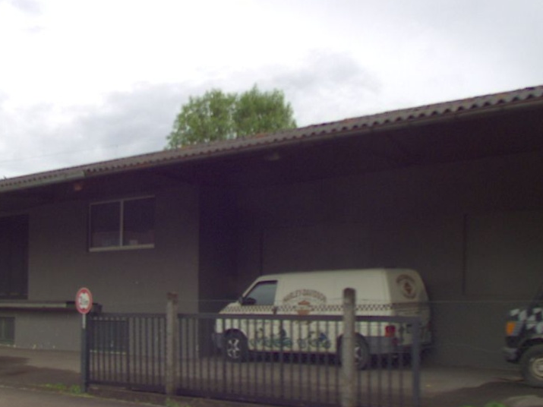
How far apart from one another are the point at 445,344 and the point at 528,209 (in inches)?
117

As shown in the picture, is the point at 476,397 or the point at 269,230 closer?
the point at 476,397

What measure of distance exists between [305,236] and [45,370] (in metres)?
6.60

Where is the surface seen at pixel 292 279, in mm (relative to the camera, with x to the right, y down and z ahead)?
(405, 1508, 15563)

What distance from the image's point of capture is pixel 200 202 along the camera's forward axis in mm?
17880

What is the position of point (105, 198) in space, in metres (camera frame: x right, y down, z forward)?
(-4.15, -0.13, 18.72)

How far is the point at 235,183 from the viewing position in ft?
62.3

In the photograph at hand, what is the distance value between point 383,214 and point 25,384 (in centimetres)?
820

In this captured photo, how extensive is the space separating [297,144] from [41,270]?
39.3 ft

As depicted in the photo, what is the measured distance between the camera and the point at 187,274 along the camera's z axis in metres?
17.7

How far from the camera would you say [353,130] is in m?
11.3

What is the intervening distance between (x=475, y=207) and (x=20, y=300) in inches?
531

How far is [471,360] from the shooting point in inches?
599

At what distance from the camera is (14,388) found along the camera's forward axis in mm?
13517

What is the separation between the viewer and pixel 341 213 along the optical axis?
56.5 ft

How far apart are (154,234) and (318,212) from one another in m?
4.07

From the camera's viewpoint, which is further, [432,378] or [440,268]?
[440,268]

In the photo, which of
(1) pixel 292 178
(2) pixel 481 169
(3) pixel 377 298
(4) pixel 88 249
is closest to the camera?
(3) pixel 377 298

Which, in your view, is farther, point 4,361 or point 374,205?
point 4,361

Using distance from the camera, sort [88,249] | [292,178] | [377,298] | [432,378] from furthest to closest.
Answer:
1. [88,249]
2. [292,178]
3. [377,298]
4. [432,378]

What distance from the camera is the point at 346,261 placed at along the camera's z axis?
17.1m

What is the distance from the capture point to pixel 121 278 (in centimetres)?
1910

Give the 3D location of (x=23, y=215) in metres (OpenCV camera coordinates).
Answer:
(-7.32, 0.31, 21.83)
